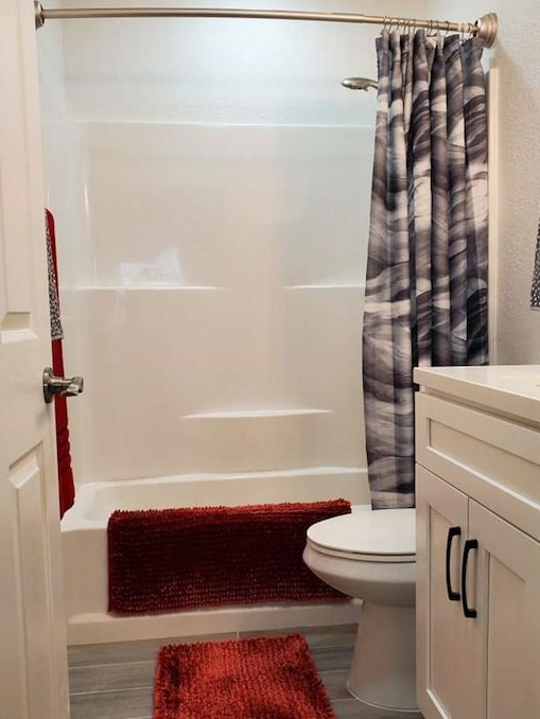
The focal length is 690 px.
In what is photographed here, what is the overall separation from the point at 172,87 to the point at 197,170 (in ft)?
1.16

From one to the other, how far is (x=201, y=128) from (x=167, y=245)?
51 cm

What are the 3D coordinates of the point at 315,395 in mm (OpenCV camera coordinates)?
(202, 158, 3025)

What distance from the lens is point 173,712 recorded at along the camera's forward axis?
1780mm

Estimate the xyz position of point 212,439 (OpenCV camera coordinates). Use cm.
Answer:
(-25, 35, 296)

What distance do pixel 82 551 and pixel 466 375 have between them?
1.46 metres

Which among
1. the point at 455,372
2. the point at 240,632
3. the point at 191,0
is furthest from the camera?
the point at 191,0

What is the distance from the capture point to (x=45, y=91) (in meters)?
2.50

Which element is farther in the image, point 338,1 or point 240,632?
point 338,1

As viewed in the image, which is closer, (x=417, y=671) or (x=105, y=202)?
(x=417, y=671)

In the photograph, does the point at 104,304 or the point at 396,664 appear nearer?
the point at 396,664

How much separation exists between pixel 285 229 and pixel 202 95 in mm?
656

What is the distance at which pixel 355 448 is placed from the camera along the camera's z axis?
3019mm

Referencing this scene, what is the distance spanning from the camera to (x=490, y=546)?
44.0 inches

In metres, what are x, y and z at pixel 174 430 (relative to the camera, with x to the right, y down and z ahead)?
(-0.41, 0.30, 2.94)

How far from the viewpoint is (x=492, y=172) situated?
2157 millimetres

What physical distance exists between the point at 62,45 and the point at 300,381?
169cm

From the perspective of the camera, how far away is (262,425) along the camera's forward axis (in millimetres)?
2972

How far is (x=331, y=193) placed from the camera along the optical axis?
9.94 ft

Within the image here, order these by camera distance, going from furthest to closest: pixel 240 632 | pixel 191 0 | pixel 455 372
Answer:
pixel 191 0 > pixel 240 632 > pixel 455 372

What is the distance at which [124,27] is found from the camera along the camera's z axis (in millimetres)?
2894

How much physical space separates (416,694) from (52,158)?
7.00 ft

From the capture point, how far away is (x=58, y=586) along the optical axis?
125cm
